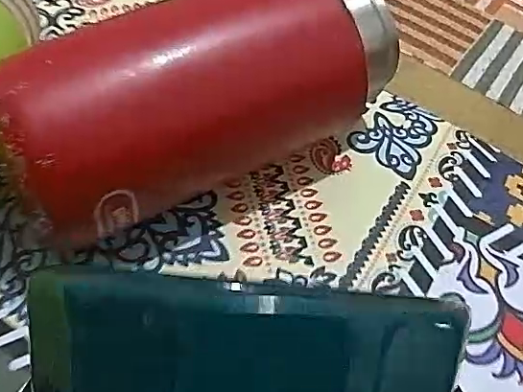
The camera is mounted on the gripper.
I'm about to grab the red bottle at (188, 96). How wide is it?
56 millimeters

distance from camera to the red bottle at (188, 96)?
154 millimeters

